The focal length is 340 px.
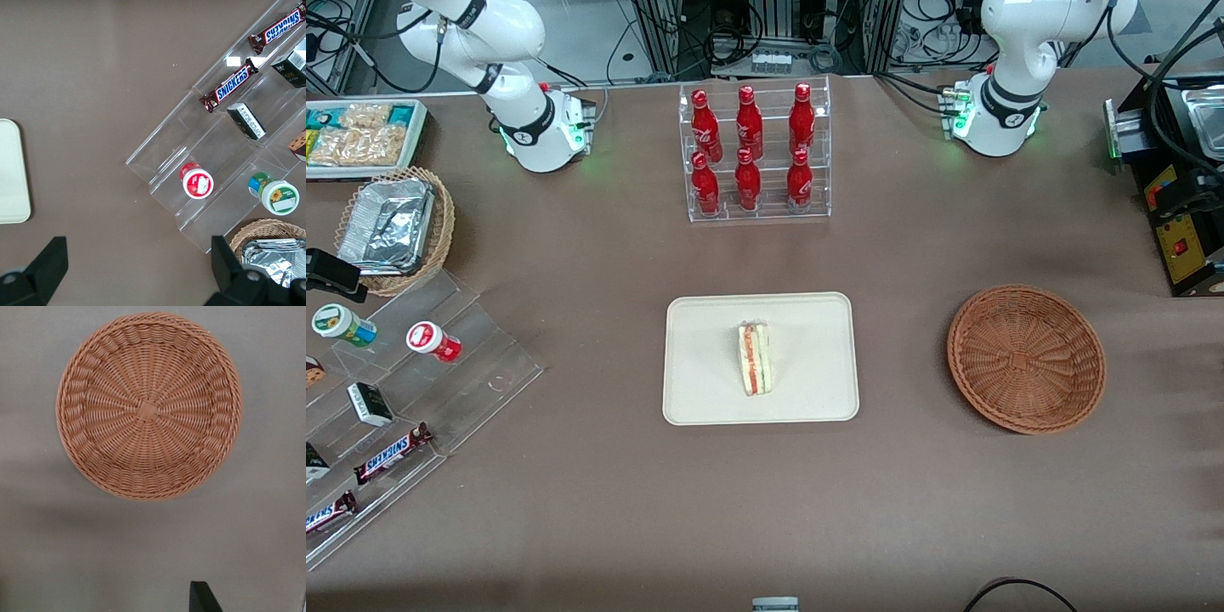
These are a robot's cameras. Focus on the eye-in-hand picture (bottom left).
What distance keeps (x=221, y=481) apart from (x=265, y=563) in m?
0.20

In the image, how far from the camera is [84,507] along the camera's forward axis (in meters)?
0.62

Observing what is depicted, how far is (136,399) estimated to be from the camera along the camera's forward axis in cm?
57.8

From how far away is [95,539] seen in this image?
638 millimetres

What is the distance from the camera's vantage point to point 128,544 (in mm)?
645

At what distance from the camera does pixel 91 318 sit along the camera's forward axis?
553 millimetres

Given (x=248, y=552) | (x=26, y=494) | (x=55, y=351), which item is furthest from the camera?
(x=248, y=552)

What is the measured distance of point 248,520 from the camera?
0.65 meters

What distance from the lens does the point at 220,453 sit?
0.56m

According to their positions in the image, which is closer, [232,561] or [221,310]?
[221,310]

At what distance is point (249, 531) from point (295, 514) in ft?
0.29

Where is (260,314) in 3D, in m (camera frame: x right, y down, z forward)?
(0.171, -0.233, 0.573)

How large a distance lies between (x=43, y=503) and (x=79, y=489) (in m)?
0.07

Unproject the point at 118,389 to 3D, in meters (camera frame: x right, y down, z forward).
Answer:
(-0.059, -0.117, 0.573)

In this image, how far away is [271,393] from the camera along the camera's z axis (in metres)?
0.60

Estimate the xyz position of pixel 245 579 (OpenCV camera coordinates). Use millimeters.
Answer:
(185, 242, 679)

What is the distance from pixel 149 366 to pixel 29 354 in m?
0.20

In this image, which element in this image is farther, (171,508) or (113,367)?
(171,508)

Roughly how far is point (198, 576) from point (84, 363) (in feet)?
1.50

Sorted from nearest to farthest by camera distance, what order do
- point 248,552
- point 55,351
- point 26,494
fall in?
point 55,351 < point 26,494 < point 248,552

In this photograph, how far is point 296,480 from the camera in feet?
2.10

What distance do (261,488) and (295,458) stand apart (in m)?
0.08
